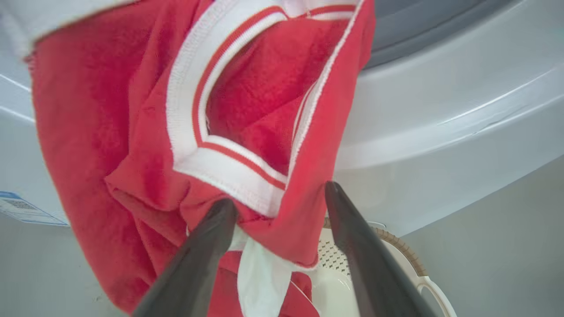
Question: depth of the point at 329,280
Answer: 355 millimetres.

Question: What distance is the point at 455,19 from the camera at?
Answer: 114 millimetres.

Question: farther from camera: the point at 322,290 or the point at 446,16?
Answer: The point at 322,290.

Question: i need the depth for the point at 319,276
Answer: 360 millimetres.

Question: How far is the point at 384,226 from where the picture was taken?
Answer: 329 millimetres.

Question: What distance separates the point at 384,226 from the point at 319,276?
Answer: 136 millimetres.

